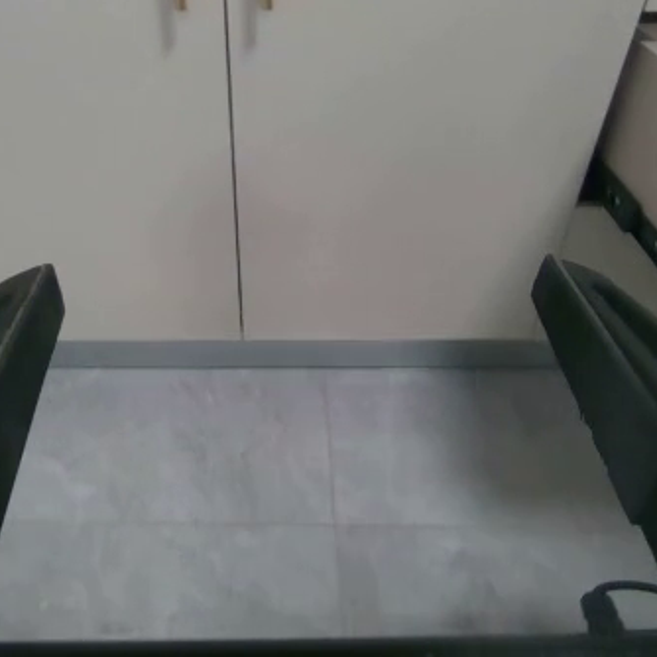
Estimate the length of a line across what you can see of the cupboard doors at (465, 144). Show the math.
Actual size ≈ 40.5 cm
Edge pixels: (235, 144), (593, 144)
Size in pixels = 593 − 235 = 358 px
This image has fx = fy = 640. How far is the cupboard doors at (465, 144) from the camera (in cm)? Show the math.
Depth = focal length × actual size ÷ size in pixels = 640 × 40.5 ÷ 358 = 72.4 cm
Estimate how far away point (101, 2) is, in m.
0.614
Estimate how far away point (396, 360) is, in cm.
101.4
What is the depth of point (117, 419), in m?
0.954
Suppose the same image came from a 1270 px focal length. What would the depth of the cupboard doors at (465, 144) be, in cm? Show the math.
Depth = focal length × actual size ÷ size in pixels = 1270 × 40.5 ÷ 358 = 143.7 cm
